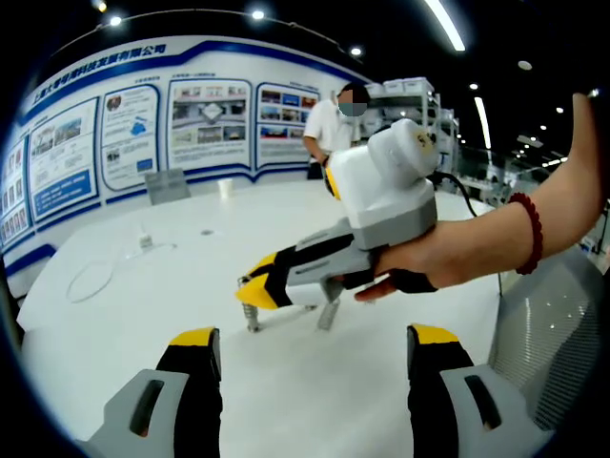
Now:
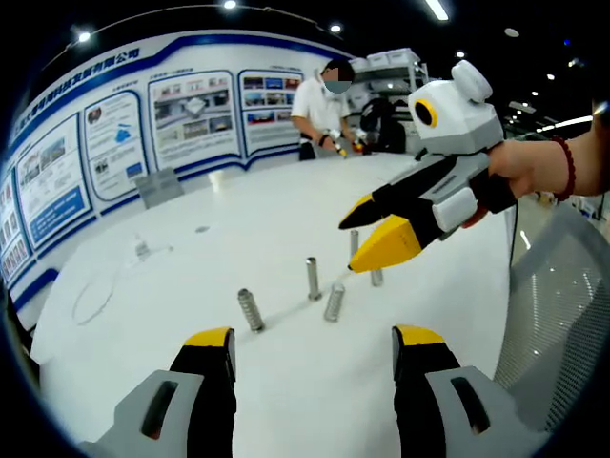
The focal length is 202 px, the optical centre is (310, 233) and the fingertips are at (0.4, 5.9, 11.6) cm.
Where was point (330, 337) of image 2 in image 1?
[323, 345]
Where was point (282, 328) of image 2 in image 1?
[277, 332]
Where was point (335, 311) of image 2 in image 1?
[329, 321]
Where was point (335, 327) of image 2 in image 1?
[328, 337]
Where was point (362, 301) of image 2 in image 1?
[355, 315]
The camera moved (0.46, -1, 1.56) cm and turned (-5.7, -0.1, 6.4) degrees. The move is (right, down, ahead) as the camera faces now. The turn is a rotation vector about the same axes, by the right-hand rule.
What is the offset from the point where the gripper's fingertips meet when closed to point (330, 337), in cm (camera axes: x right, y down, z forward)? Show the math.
In image 1: (323, 345)
Lens distortion: too large to triangulate
Depth ≈ 19.1 cm
Right of the camera ≈ 2.1 cm
Down from the camera ≈ 10.8 cm
Offset = (right, down, depth) - fingertips = (2.1, 10.8, 19.1) - (0.4, 5.9, 11.6) = (1.7, 4.9, 7.5) cm
Would closing now pinch that exact spot? no
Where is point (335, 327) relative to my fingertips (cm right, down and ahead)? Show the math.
In image 1: (328, 337)
Lens distortion: too large to triangulate
Depth ≈ 20.2 cm
Right of the camera ≈ 2.7 cm
Down from the camera ≈ 10.2 cm
Offset = (right, down, depth) - fingertips = (2.7, 10.2, 20.2) - (0.4, 5.9, 11.6) = (2.3, 4.3, 8.6) cm
Would closing now pinch that exact spot? no
